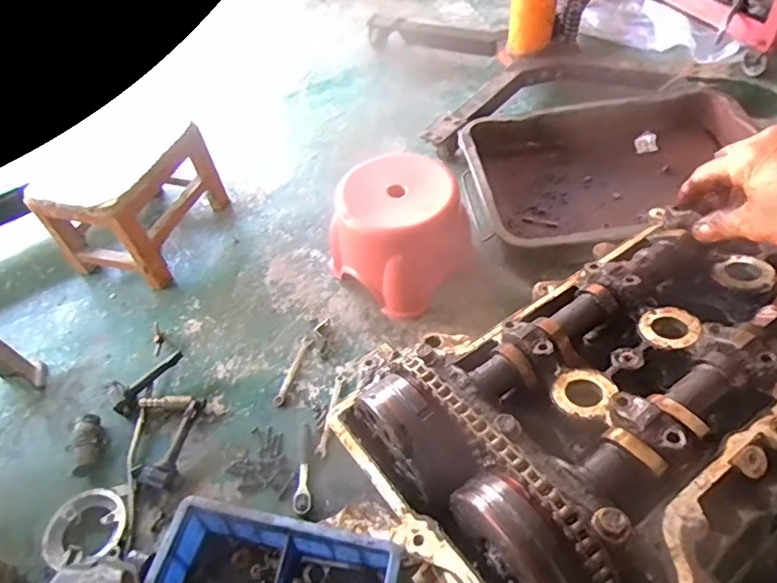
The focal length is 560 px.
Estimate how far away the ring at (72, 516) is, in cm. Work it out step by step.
Edge pixels: (45, 529), (124, 529)
Actual size across the view: about 12.1 cm
Size in the image = 124 - 45 = 79 px
Depth = focal length * actual size / size in the image = 560 * 12.1 / 79 = 85.8 cm
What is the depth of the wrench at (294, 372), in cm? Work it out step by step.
Edge pixels: (310, 337), (277, 406)
Actual size across the view: about 14.2 cm
Size in the image = sqrt((310 - 277)^2 + (406 - 337)^2) = 76 px
Depth = focal length * actual size / size in the image = 560 * 14.2 / 76 = 104.6 cm
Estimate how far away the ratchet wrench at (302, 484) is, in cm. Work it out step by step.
Edge pixels: (302, 426), (302, 517)
Actual size across the view: about 14.9 cm
Size in the image = 517 - 426 = 91 px
Depth = focal length * actual size / size in the image = 560 * 14.9 / 91 = 91.7 cm
